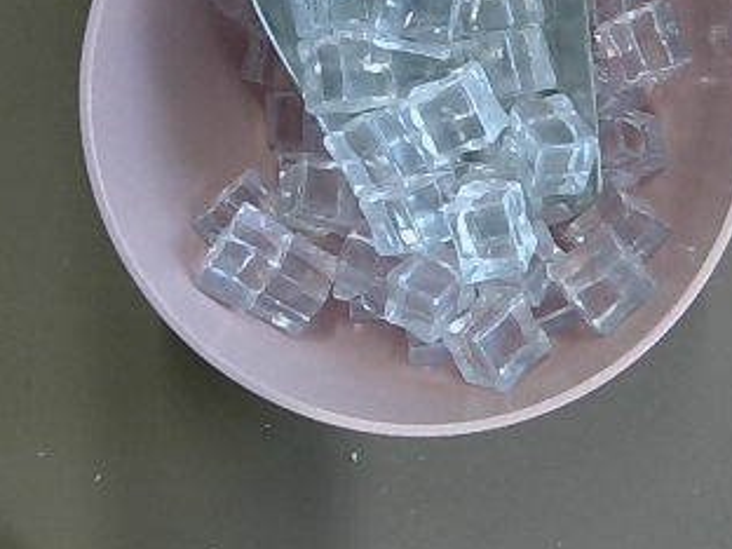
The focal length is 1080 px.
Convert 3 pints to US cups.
6 US cups

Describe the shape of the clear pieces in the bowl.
They are roughly cube-shaped.

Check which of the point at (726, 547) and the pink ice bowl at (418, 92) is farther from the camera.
point at (726, 547)

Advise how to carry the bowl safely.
Hold it firmly and keep it level so the contents don't spill.

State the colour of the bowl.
Pale pink

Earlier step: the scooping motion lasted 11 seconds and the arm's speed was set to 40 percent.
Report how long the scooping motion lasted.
11 seconds

